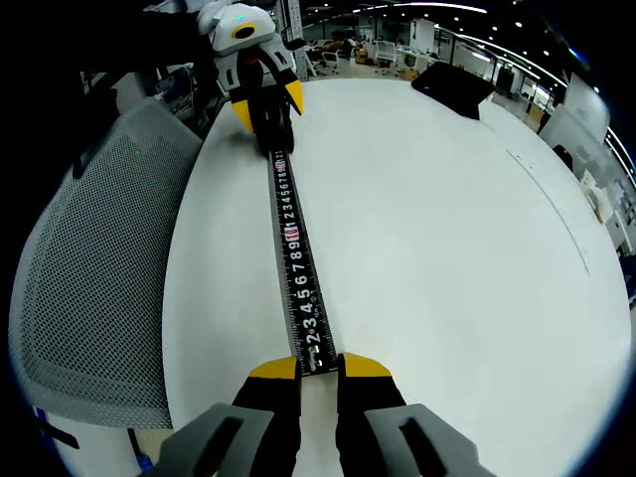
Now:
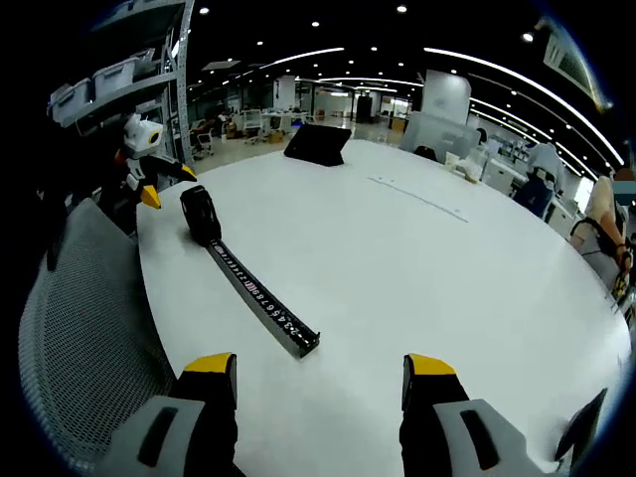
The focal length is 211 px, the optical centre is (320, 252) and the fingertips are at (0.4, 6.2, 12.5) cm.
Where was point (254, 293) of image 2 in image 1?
[289, 240]
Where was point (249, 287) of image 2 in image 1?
[288, 230]
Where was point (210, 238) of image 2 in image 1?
[275, 149]
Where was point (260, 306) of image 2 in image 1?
[285, 260]
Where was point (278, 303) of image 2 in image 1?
[311, 265]
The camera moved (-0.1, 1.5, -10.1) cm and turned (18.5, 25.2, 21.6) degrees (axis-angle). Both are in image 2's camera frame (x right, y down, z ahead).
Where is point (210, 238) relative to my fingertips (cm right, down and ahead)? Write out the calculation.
In image 1: (275, 149)
Lens distortion: too large to triangulate
Estimated depth ≈ 30.1 cm
Right of the camera ≈ -17.4 cm
Down from the camera ≈ -2.1 cm
Offset = (right, down, depth) - fingertips = (-17.4, -2.1, 30.1) - (0.4, 6.2, 12.5) = (-17.8, -8.3, 17.6) cm
Would closing now pinch that exact spot? no
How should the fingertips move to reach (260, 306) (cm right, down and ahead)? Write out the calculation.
In image 1: (285, 260)
Lens distortion: small
Corrected for the turn = (285, 260) rotated by (-18.5, -25.2, -21.6) degrees = (191, 378)
Disparity in y = 378 - 306 = 72 px
Pixels from centre = 378 - 252 = 126 px
Depth = (focal length * move down - pixels from centre * move ahead) / disparity = (211 * 1.5 - 126 * (-10.1)) / 72 = (316.5 - (-1272.6)) / 72 = 1589.1 / 72 = 22.1 cm
Right of the camera ≈ -6.5 cm
Down from the camera ≈ 6.0 cm
Offset = (right, down, depth) - fingertips = (-6.5, 6.0, 22.1) - (0.4, 6.2, 12.5) = (-6.9, -0.2, 9.6) cm
Would closing now pinch that exact spot? no
